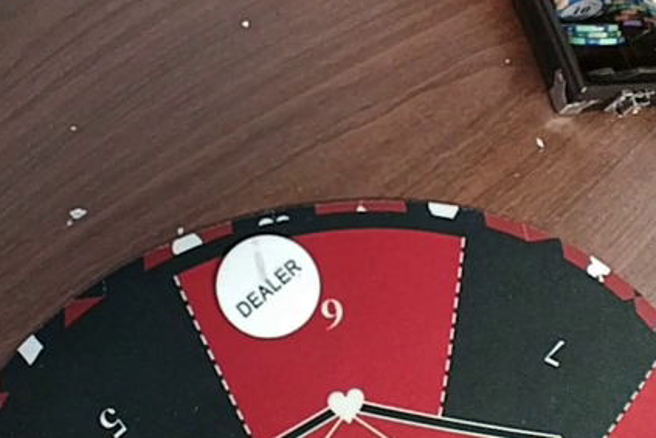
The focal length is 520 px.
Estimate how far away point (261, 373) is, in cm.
23.1
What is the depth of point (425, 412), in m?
0.230
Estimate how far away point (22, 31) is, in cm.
27.2
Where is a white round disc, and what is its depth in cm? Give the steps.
Location: (269, 286)
Edge pixels: (216, 287), (320, 287)
Size in the image = 320 - 216 = 104 px
Physical size ≈ 4.8 cm
Depth = focal length × physical size / size in the image = 520 × 4.8 / 104 = 24.0 cm
